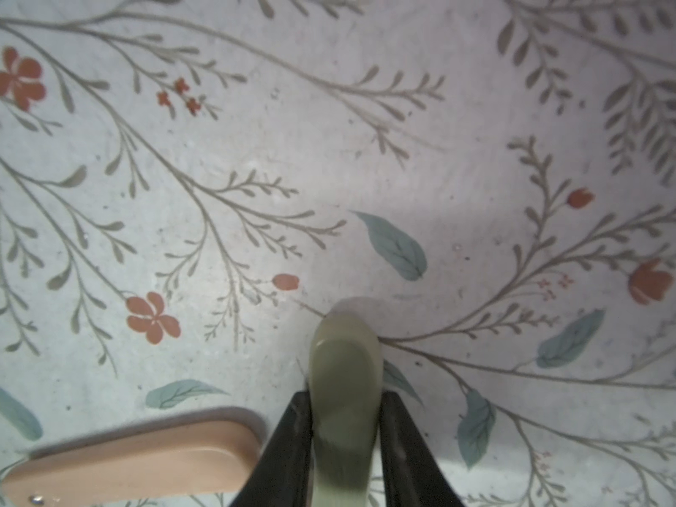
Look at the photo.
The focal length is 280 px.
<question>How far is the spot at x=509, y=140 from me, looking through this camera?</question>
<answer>around 7.6 cm</answer>
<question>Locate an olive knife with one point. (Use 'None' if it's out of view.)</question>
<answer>x=345, y=363</answer>
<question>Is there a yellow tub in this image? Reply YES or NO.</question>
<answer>NO</answer>
